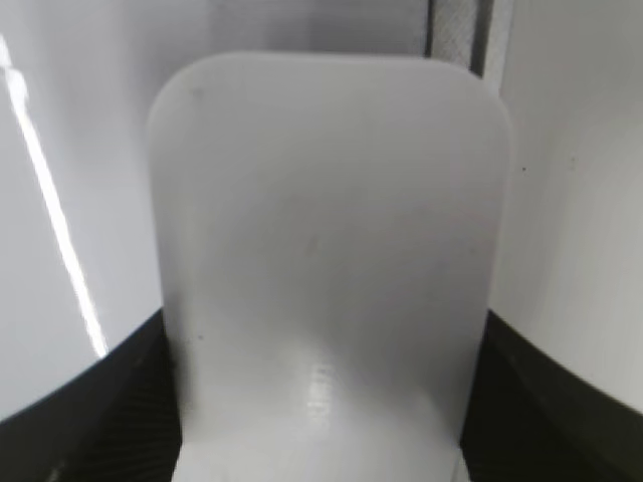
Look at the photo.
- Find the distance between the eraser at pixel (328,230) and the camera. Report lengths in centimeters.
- Estimated at 8.5 cm.
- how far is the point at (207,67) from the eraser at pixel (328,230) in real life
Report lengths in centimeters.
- It comes to 3.3 cm.
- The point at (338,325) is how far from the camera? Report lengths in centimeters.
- It's about 9.2 cm away.
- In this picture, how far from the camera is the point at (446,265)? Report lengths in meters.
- Maybe 0.089 m.
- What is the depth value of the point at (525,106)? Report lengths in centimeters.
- Depth: 13.4 cm.
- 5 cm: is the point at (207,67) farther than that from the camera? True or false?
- True
